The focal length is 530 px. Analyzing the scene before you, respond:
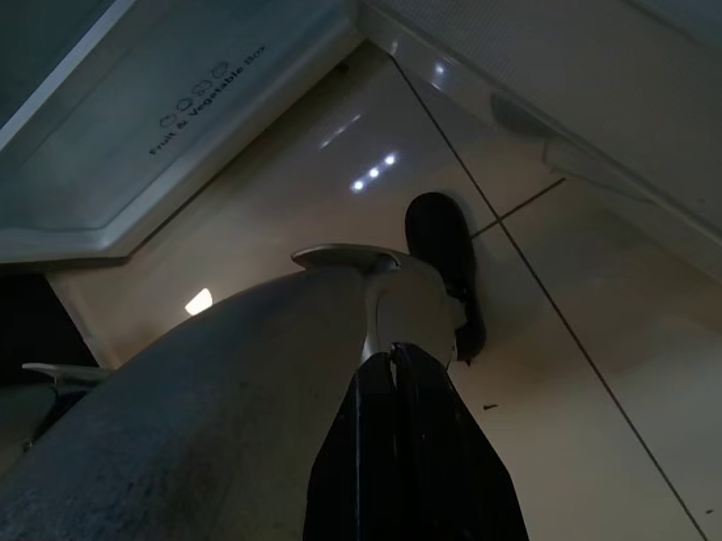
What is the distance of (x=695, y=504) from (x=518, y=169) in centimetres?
41.1

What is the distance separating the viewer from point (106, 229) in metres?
0.661

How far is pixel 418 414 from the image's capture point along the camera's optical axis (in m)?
0.082

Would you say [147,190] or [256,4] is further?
[147,190]

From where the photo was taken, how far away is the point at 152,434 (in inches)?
4.55

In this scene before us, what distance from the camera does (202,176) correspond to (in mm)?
662

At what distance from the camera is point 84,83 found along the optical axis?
42.1 cm

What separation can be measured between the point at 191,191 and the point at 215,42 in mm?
227

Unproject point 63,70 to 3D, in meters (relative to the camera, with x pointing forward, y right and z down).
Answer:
(0.401, -0.228, -0.154)

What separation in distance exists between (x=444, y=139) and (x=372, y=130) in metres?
0.087

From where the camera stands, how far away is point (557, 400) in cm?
61.2

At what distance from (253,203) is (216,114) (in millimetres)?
130

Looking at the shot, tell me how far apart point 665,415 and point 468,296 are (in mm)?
246

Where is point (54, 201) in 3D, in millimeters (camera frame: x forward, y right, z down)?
(560, -328, -74)

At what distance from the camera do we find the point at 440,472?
7.3 centimetres

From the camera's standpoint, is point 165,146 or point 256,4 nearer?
point 256,4

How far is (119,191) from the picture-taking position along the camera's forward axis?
62.5 centimetres

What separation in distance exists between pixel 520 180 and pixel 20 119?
49.2 cm

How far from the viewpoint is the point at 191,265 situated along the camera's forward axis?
2.369ft

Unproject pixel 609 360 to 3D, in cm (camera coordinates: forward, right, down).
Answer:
(59.6, 27.7, 10.1)

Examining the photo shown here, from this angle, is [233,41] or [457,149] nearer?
[233,41]
